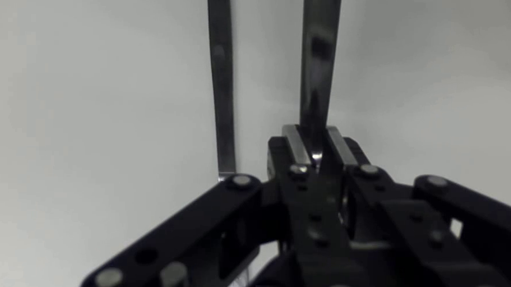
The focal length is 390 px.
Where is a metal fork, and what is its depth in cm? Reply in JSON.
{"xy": [322, 13], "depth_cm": 15.3}
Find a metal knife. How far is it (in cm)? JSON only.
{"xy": [222, 59], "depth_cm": 20.0}
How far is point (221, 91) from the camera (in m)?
0.202
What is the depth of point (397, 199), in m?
0.113
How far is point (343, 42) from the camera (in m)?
0.191
